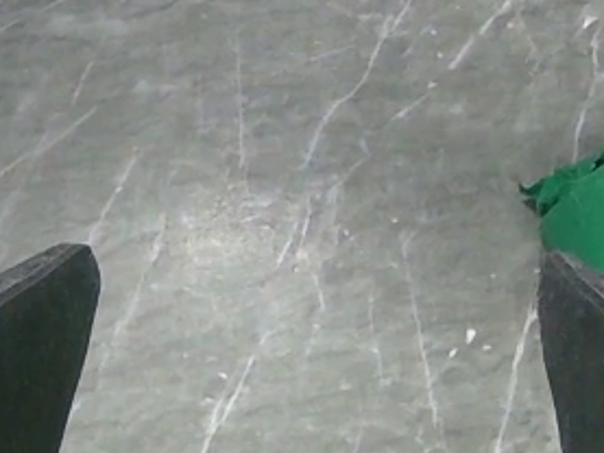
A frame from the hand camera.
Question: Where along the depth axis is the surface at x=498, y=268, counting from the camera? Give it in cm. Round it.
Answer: 44 cm.

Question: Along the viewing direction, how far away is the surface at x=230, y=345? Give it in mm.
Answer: 441 mm.

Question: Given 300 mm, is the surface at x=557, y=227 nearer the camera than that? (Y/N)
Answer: N.

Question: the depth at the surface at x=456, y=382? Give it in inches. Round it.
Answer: 17 in.

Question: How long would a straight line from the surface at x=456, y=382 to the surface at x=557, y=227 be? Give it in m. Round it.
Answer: 0.09 m.

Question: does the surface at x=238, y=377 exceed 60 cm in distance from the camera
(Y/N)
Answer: N.

